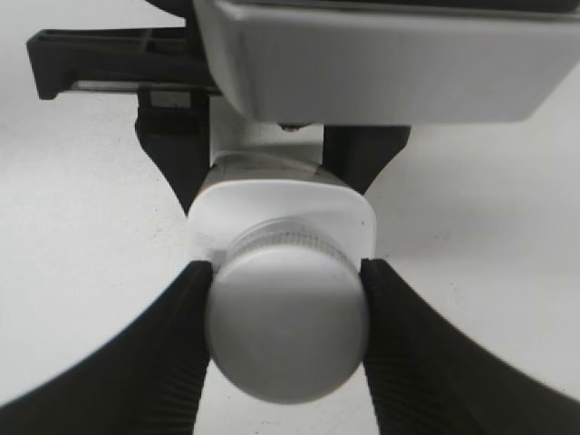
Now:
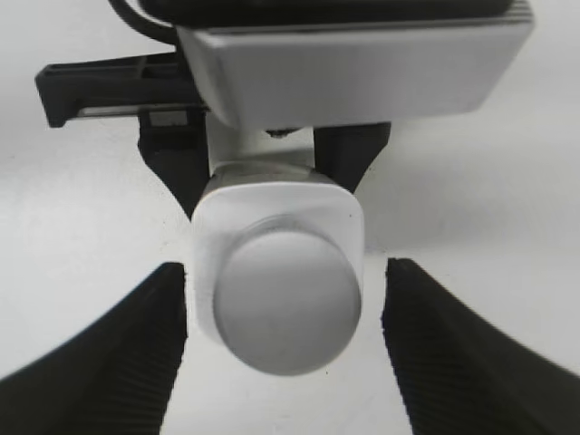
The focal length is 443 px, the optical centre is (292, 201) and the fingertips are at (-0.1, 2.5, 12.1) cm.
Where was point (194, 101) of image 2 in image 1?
[201, 82]
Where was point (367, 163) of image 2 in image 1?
[381, 166]
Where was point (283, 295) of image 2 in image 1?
[282, 315]
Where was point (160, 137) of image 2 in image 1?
[160, 119]
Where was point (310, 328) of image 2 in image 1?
[309, 354]
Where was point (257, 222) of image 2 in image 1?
[261, 224]
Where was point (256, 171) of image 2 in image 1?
[261, 165]
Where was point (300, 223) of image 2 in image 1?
[308, 228]
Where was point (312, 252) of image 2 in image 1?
[320, 266]
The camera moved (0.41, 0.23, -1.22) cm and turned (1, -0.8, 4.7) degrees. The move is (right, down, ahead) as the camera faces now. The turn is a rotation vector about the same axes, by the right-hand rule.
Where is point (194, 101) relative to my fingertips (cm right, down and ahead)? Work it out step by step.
Match in image 1: (201, 82)
Lens distortion: small
With the camera's turn undone = (201, 82) rotated by (-1, 0.8, -4.7) degrees = (199, 98)
Disparity in x = 199 - 194 = 5 px, too small to triangulate
Depth ~ 15.8 cm
Right of the camera = (x - centre x) * depth / focal length = (194 - 292) * 15.8 / 443 = -3.5 cm
Down from the camera = (y - centre y) * depth / focal length = (101 - 201) * 15.8 / 443 = -3.6 cm
From the fingertips = (right, down, depth) - fingertips = (-3.5, -3.6, 15.8) - (-0.1, 2.5, 12.1) = (-3.4, -6.1, 3.7) cm
Between the fingers? no
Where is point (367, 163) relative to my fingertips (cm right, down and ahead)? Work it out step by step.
Match in image 1: (381, 166)
Lens distortion: small
With the camera's turn undone = (381, 166) rotated by (-1, 0.8, -4.7) degrees = (384, 166)
Disparity in x = 384 - 367 = 17 px
Pixels from centre = 384 - 292 = 92 px
Depth = (focal length * move right - pixels from centre * move ahead) / disparity = (443 * 0.41 - 92 * (-1.22)) / 17 = (181.63 - (-112.24)) / 17 = 293.87 / 17 = 17.3 cm
Right of the camera = (x - centre x) * depth / focal length = (367 - 292) * 17.3 / 443 = 2.9 cm
Down from the camera = (y - centre y) * depth / focal length = (163 - 201) * 17.3 / 443 = -1.5 cm
From the fingertips = (right, down, depth) - fingertips = (2.9, -1.5, 17.3) - (-0.1, 2.5, 12.1) = (3.0, -4.0, 5.2) cm
Between the fingers? no
